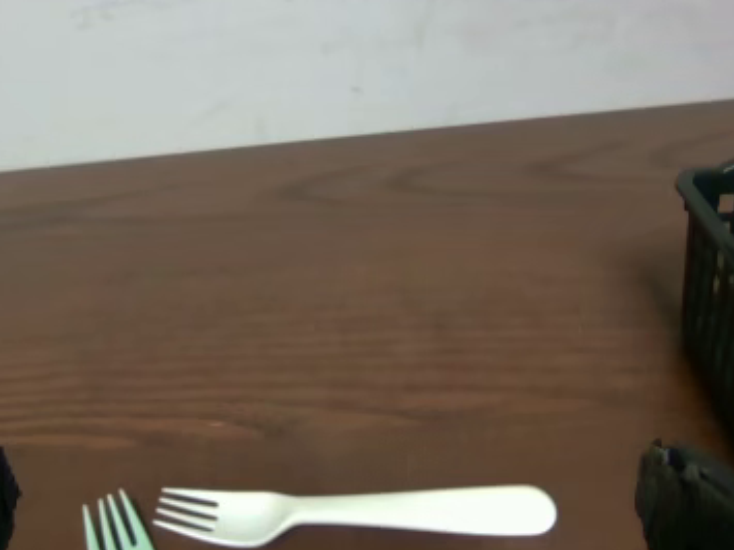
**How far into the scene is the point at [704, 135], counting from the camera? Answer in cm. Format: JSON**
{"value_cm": 55.7}

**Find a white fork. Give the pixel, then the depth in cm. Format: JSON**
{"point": [356, 513], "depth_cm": 28.2}

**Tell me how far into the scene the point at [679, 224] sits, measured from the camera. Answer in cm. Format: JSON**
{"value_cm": 45.2}

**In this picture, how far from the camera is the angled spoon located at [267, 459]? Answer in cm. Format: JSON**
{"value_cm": null}

